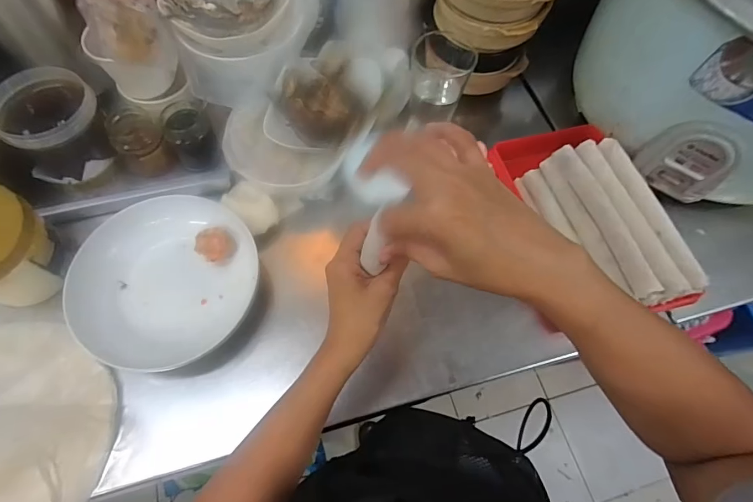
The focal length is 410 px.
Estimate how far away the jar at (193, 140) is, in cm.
60.1
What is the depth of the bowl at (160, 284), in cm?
51.9
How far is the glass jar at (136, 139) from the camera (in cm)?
59.1
